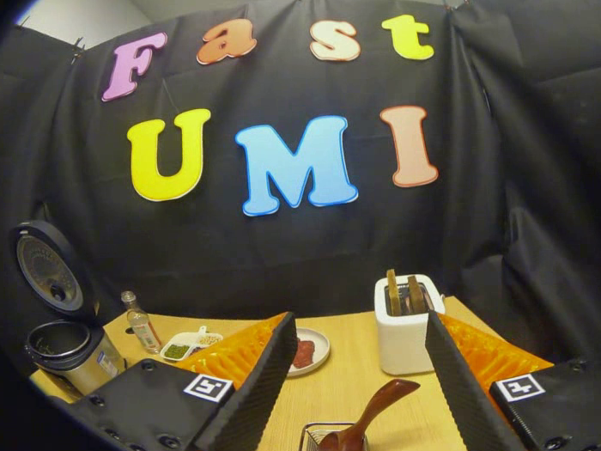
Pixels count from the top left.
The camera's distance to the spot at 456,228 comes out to 89.3 cm.
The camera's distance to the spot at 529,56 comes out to 48.1 cm.
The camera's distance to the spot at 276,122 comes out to 87.9 cm.
